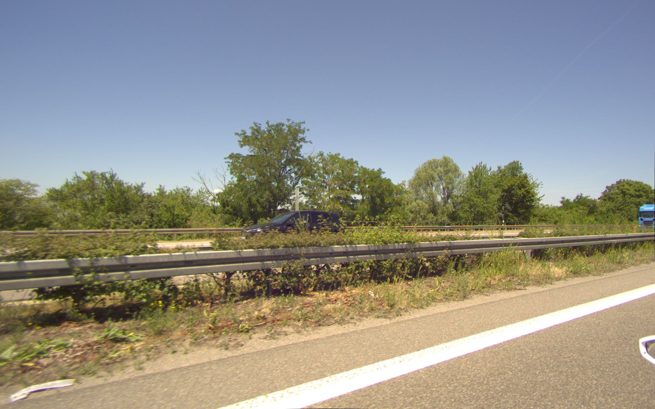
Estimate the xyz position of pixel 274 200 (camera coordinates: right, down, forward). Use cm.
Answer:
(-494, -57, 2977)

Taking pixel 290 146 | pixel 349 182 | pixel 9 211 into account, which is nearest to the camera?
pixel 9 211

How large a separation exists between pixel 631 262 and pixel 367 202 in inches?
928

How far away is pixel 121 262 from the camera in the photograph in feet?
13.6

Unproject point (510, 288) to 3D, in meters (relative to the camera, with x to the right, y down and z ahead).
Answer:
(3.54, 1.54, 6.58)

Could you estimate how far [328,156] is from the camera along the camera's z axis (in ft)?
132

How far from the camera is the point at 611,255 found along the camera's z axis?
34.1 feet

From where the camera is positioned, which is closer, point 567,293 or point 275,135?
point 567,293

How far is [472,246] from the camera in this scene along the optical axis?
7.94m

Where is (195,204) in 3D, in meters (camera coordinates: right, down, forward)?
(-21.23, -0.37, 52.93)

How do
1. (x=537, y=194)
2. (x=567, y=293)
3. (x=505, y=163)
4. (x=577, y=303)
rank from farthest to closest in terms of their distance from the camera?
(x=505, y=163), (x=537, y=194), (x=567, y=293), (x=577, y=303)

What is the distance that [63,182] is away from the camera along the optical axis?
78.7 feet

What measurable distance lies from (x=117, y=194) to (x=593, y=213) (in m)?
76.8

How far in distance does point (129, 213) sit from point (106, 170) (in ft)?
11.8

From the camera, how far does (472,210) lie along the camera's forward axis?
51.6 metres

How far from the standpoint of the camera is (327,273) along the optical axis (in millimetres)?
5820

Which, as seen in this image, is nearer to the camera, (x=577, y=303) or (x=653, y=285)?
(x=577, y=303)

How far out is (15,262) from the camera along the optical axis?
3.64m

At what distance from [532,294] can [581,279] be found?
231cm

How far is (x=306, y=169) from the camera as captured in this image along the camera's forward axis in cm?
3208

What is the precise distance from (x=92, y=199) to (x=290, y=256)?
2334 centimetres

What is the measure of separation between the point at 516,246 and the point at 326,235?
17.6 ft
